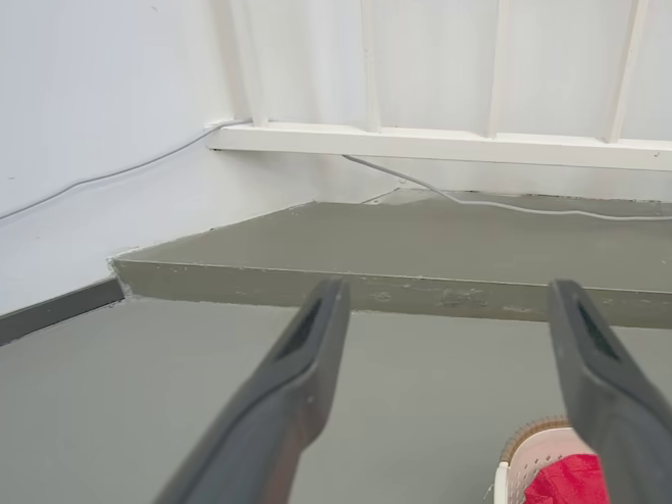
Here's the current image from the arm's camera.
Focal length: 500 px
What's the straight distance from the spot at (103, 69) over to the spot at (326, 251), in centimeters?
About 40.5 centimeters apart.
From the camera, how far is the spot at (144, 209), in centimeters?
Its depth is about 87.3 centimeters.
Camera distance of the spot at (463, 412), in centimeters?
Somewhere near 63.0 centimeters.
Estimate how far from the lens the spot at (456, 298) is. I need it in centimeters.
Looks like 77.2 centimeters.
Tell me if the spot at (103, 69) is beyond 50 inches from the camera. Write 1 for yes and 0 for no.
0
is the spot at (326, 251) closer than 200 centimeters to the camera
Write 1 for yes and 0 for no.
1
